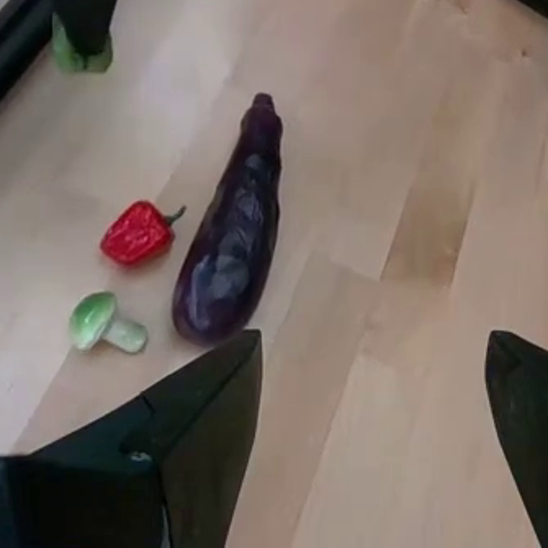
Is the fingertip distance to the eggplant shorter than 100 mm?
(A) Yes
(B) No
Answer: (B)
